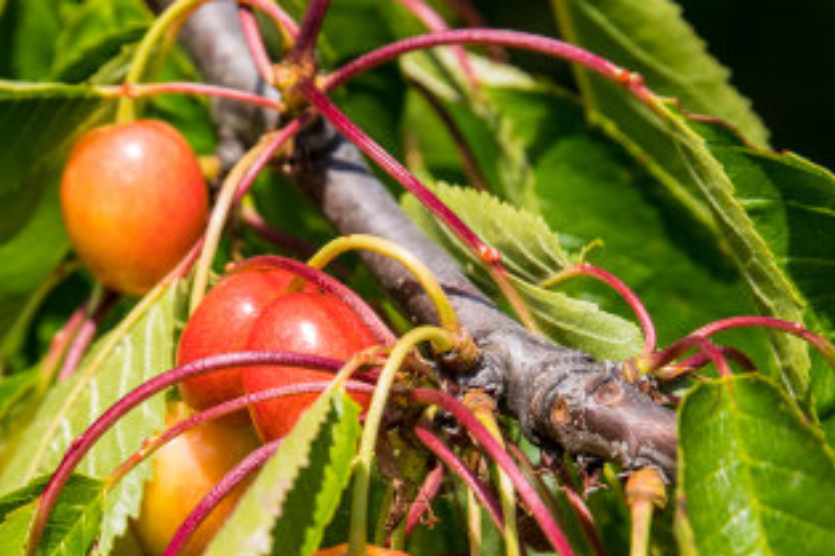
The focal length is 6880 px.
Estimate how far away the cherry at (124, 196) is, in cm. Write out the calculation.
Endpoints: (133, 119), (133, 296)
True span ≈ 2.1 cm
Apparent span = 296 - 119 = 177 px
Depth = focal length * true span / apparent span = 6880 * 2.1 / 177 = 81.6 cm
